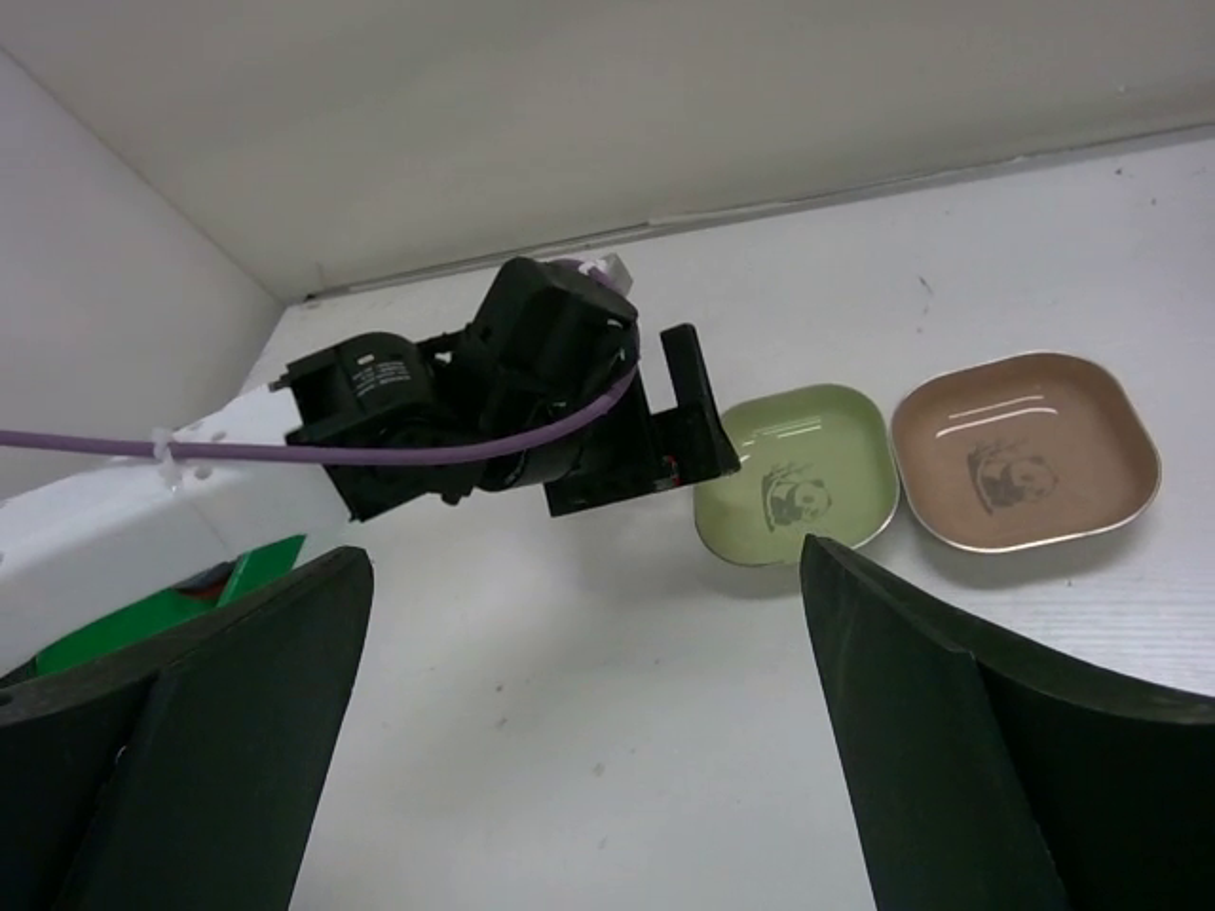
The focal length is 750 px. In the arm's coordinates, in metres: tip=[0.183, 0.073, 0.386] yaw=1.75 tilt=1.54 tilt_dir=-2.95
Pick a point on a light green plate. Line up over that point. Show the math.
Light green plate: at (821, 475)
Spot straight below the gripper: (868, 869)
Gap right in the picture ≈ 0.022 m, ignoring height (the point only appears left of the landing spot because of the viewpoint)
Gap up in the picture ≈ 0.259 m
Picture right, in the arm's axes = (cos(yaw), sin(yaw)) = (cos(1.75), sin(1.75)) = (-0.178, 0.984)
Picture up, in the arm's axes = (-sin(yaw), cos(yaw)) = (-0.984, -0.178)
Move = gap right * picture right + gap up * picture up = 0.022 * (-0.178, 0.984) + 0.259 * (-0.984, -0.178) = (-0.259, -0.024) m
Goal = tip + move = (0.183, 0.073) + (-0.259, -0.024) = (-0.076, 0.049) m
Distance to move = sqrt((-0.259)^2 + (-0.024)^2) = 0.260 m
Lined up to begin with (within 0.02 m)? 0.260 >= 0.02, so no
